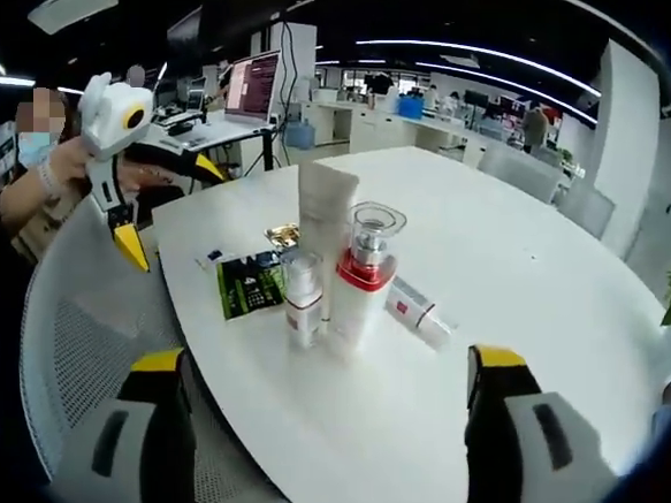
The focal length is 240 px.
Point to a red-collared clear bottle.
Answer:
[361, 276]

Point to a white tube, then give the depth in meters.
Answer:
[323, 212], 0.183 meters

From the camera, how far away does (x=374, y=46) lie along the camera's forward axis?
408.5cm

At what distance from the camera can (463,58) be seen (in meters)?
3.337

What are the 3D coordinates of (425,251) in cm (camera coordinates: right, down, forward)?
(15.8, 0.1, 40.6)

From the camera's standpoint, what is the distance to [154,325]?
247mm

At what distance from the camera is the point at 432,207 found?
546mm

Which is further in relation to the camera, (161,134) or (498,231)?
(498,231)

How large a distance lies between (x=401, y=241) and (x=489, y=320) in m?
0.210

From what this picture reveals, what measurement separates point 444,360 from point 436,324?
0.046 m

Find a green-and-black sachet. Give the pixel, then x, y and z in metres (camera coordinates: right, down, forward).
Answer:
[250,284], at (-0.116, 0.046, 0.315)

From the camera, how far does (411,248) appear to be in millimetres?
413

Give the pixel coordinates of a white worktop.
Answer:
(517, 267)

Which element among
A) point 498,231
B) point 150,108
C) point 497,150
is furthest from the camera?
point 497,150

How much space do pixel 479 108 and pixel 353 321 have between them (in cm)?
531.1

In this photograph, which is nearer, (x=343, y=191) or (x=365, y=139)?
(x=343, y=191)

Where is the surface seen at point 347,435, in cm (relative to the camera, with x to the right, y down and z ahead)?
(1.2, 16.9, 17.6)

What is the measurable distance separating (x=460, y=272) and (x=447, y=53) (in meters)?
5.719

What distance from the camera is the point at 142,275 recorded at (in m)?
0.302

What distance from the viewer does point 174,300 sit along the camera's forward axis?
0.914 feet

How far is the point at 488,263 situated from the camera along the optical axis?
1.279 feet
